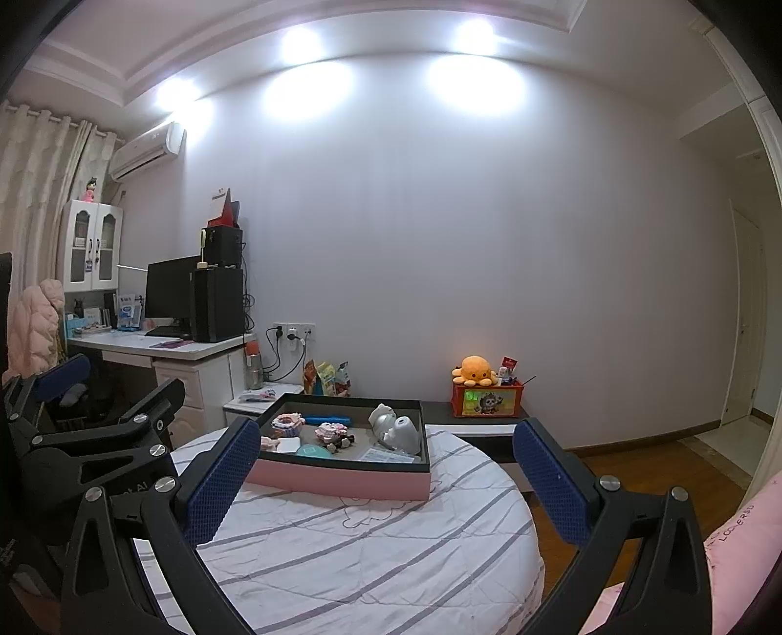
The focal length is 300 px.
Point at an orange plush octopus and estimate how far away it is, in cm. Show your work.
Pixel: (476, 371)
Edges: (452, 371), (493, 370)
Size in the image = sqrt((493 - 452)^2 + (371 - 370)^2) = 41 px
True size ≈ 19.4 cm
Distance = focal length * true size / size in the image = 300 * 19.4 / 41 = 142.0 cm
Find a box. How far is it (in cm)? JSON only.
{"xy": [482, 402], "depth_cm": 132.7}
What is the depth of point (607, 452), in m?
1.481
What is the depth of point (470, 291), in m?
1.473
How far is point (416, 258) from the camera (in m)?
1.476
